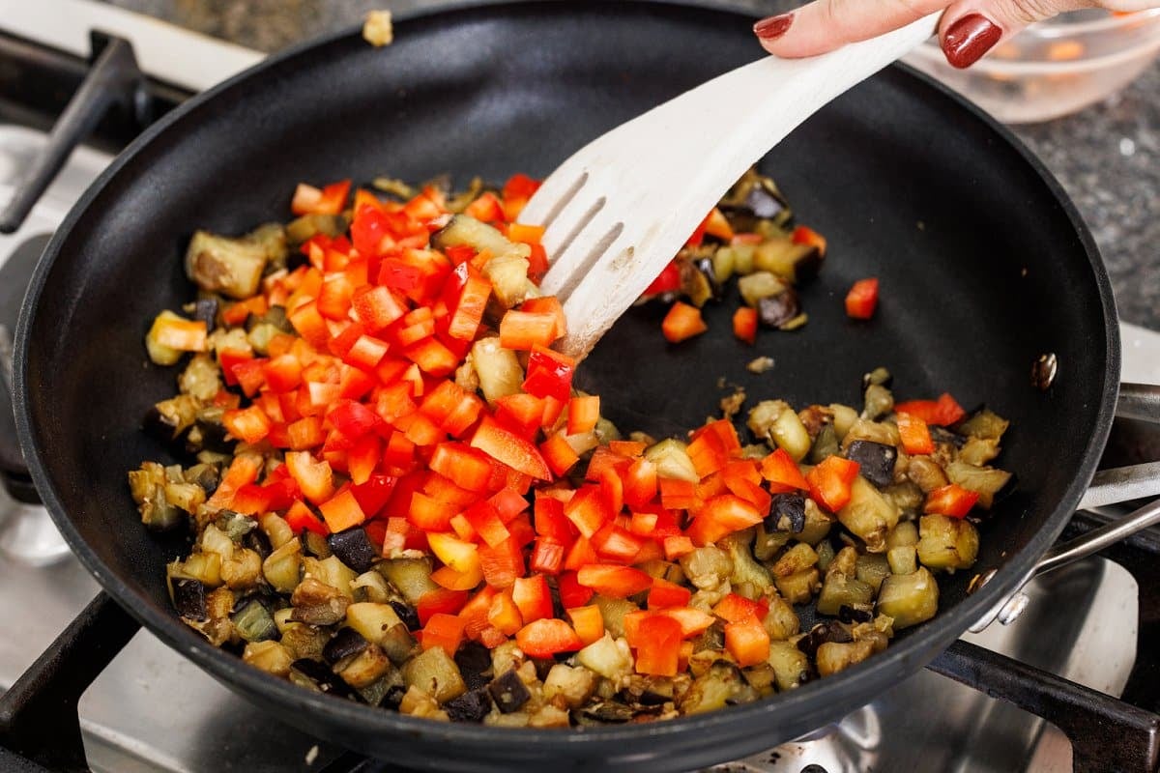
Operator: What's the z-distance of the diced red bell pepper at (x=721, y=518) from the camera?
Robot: approximately 41.6 cm
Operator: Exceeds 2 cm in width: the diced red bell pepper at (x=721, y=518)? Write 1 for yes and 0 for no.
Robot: 0
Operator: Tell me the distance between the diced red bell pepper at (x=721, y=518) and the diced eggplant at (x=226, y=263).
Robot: approximately 16.2 cm
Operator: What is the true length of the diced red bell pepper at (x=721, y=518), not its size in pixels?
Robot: approximately 1.8 cm
